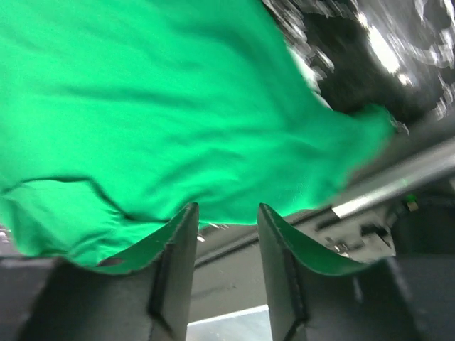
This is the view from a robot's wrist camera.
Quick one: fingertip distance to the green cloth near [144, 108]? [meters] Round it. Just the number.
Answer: 0.16
